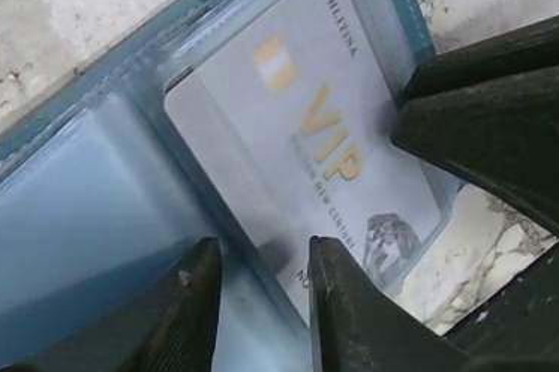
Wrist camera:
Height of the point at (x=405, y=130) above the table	1.0 in.
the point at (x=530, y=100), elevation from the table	2.1 in.
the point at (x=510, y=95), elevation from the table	1.9 in.
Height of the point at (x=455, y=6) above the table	0.0 in.
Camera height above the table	5.1 in.
